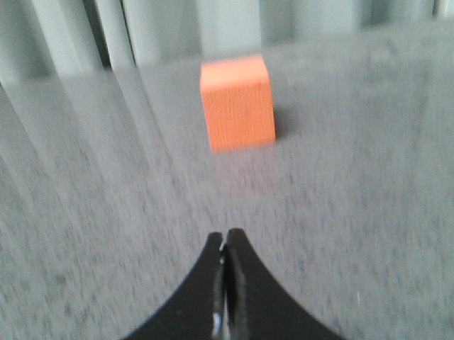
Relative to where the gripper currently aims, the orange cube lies 7 millimetres to the right and 13 millimetres up.
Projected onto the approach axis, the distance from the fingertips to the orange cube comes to 202 millimetres.
